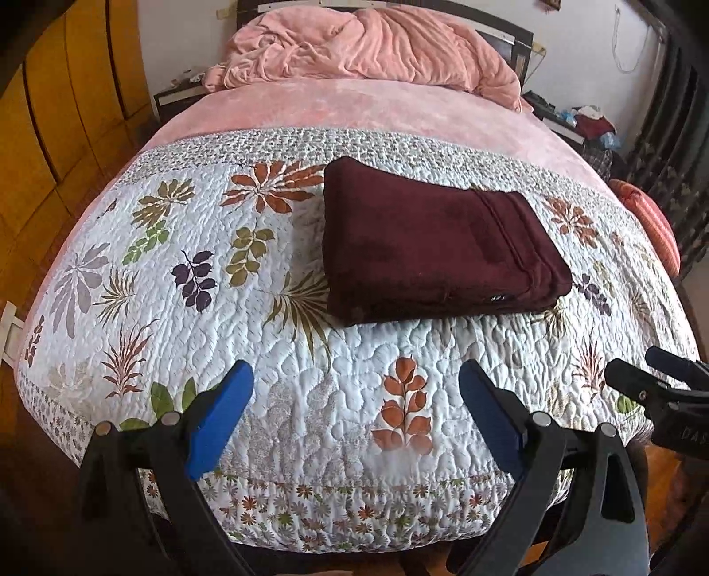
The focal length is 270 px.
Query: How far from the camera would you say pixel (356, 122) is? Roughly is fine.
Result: 23 inches.
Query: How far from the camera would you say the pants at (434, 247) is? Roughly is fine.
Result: 11 inches.
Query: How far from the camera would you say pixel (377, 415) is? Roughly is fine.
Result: 9 inches.
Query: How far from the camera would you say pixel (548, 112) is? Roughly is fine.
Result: 47 inches.
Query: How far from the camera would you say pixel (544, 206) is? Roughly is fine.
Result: 17 inches.
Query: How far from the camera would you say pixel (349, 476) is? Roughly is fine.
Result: 8 inches.
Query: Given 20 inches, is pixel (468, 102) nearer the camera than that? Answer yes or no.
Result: No.
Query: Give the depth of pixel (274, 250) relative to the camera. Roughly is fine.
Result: 13 inches.
